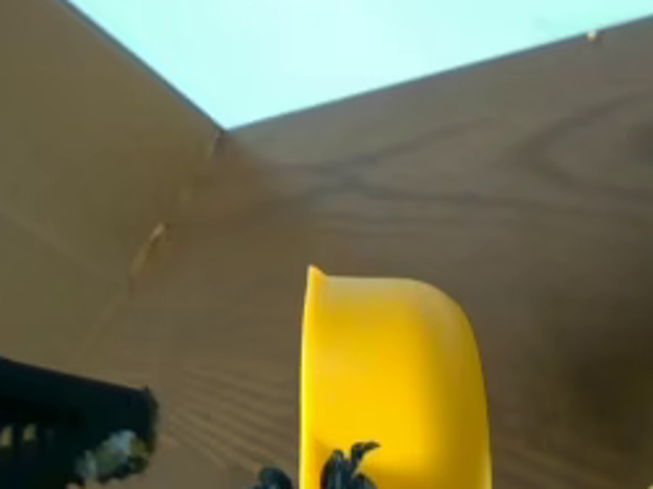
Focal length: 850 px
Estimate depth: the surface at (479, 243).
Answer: 51.9 cm
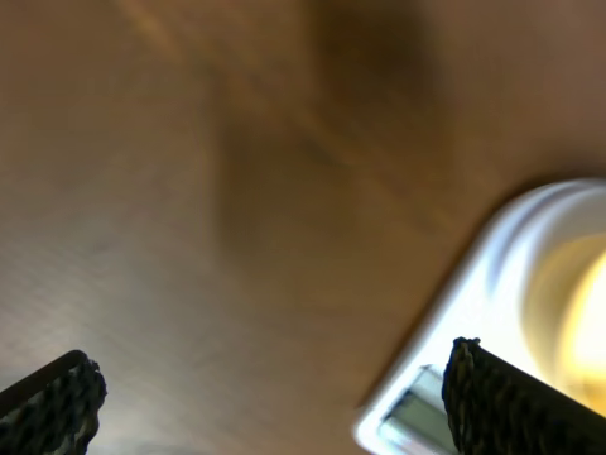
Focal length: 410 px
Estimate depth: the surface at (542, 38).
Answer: 28.0 cm
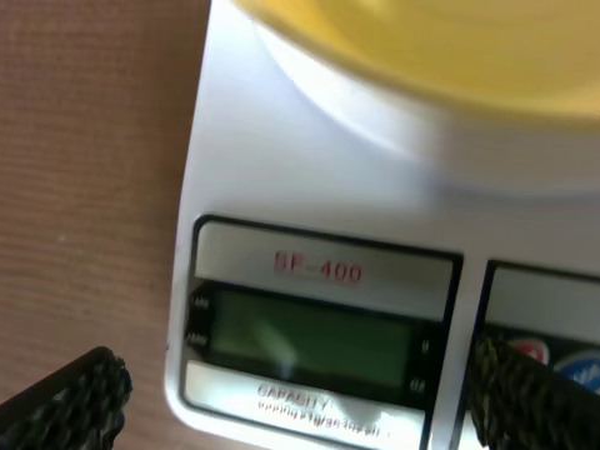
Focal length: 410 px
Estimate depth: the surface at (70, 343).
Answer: 13.7 cm
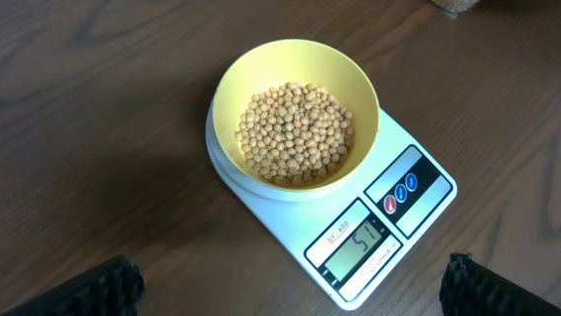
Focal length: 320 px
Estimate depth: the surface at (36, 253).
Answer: 27.7 cm
